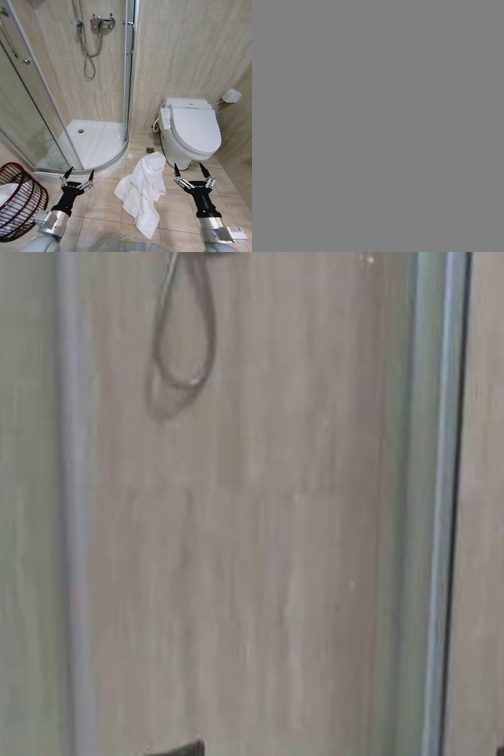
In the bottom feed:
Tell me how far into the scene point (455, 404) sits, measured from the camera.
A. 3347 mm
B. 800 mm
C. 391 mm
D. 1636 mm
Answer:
B
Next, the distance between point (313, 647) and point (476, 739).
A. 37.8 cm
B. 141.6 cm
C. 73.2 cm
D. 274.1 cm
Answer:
A
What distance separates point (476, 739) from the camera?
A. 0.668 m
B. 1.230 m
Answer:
B
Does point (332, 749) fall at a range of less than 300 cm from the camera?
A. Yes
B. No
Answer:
A
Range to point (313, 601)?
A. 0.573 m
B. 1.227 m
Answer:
B
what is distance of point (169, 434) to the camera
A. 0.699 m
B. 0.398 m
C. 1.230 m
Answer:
C
